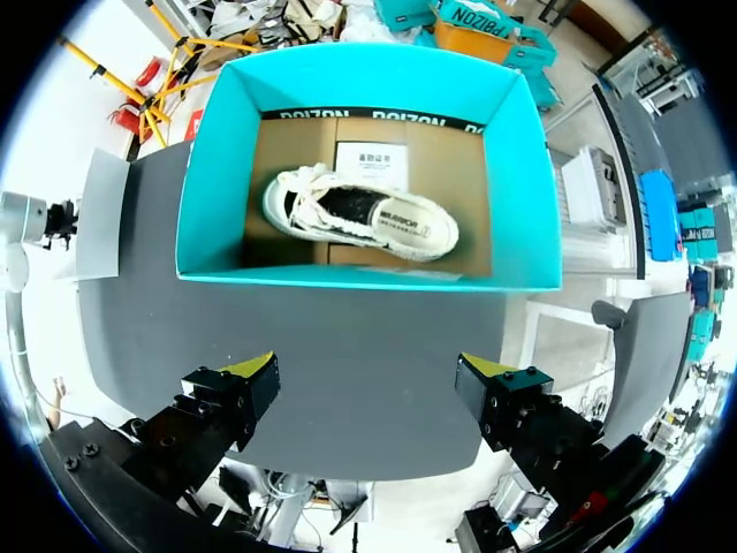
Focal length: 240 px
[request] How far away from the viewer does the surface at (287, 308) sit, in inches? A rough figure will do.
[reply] approx. 14 inches
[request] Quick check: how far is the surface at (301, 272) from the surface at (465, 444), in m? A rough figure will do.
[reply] approx. 0.43 metres
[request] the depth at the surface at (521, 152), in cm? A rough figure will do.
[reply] approx. 24 centimetres
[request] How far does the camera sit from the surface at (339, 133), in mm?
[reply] approx. 340 millimetres
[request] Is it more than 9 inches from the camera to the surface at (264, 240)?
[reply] yes
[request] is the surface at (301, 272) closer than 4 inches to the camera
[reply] no
